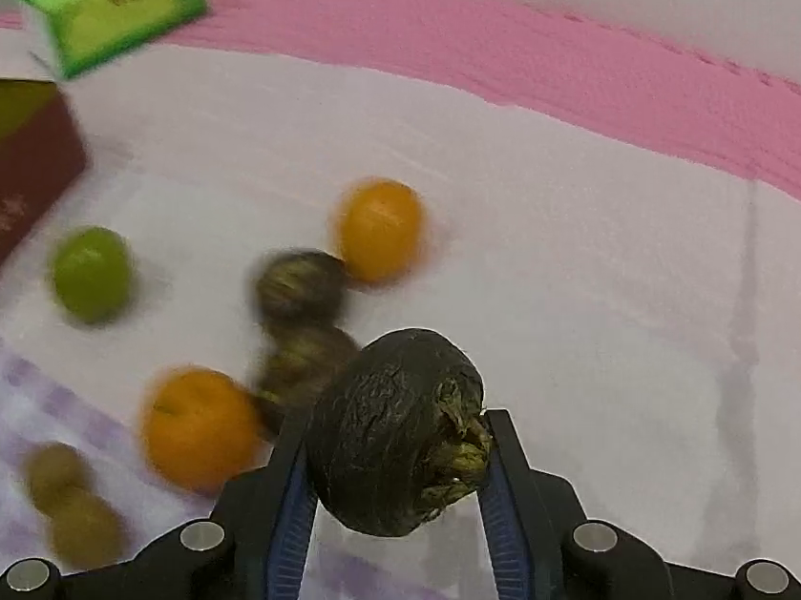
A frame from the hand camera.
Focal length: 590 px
Q: Could you tell me the width of the dark fruit near x=394, y=445 in cm? No need to be exact.
A: 4 centimeters
Q: The dark fruit near x=394, y=445 and the green fruit near x=87, y=269: which one is nearer to the camera?
A: the dark fruit
